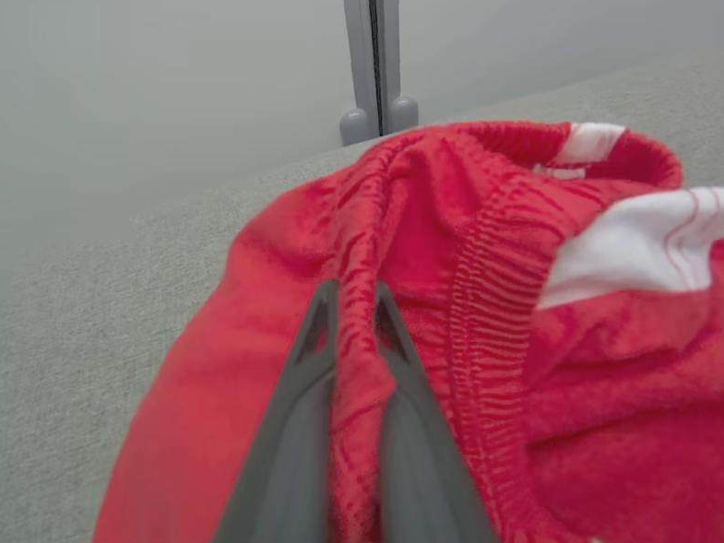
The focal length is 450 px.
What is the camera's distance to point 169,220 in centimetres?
28.2

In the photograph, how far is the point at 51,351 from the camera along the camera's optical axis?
0.211m

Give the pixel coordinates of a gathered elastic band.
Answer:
[489, 331]

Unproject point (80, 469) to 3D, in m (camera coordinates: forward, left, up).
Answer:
(0.167, 0.104, -0.074)

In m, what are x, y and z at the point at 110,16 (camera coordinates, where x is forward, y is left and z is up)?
(0.439, 0.251, 0.255)

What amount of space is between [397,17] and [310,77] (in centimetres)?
12.6

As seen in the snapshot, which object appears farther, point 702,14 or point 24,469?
point 702,14

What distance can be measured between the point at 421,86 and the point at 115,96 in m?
0.374

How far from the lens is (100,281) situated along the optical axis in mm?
245

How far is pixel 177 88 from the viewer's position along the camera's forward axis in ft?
1.660

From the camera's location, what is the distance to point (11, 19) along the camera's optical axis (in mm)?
415

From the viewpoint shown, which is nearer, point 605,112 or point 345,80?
point 605,112

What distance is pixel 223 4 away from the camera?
46.4 centimetres

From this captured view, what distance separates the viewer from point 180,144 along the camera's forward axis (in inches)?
21.60

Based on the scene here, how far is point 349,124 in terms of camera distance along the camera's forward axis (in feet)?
1.938

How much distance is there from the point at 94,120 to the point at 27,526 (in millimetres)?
469

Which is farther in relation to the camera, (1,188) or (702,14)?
(702,14)

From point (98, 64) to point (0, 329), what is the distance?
0.355 m
